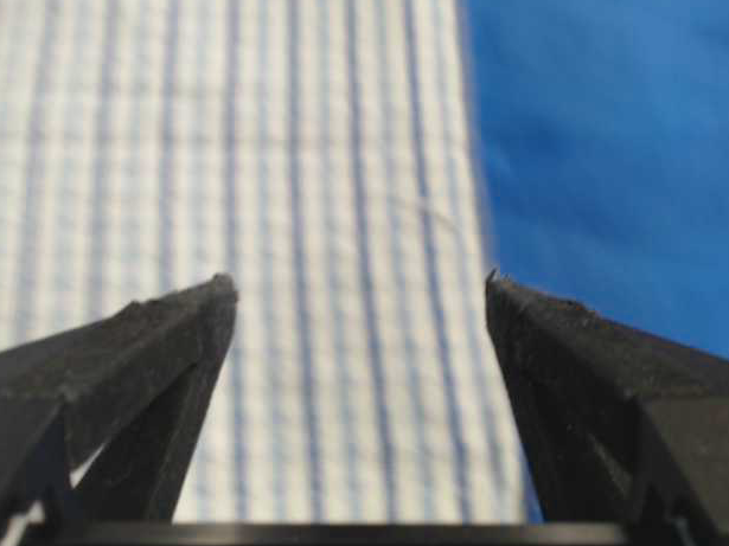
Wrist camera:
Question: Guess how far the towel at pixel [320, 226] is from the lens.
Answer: 0.308m

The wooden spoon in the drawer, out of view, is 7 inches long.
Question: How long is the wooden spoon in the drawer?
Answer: The wooden spoon in the drawer is 7 inches long.

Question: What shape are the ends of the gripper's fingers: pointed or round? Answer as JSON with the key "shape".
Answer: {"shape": "pointed"}

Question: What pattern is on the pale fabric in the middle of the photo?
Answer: Blue stripes

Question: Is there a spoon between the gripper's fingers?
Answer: No, there is no spoon between the gripper's fingers.

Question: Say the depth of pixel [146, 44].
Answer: 0.330m

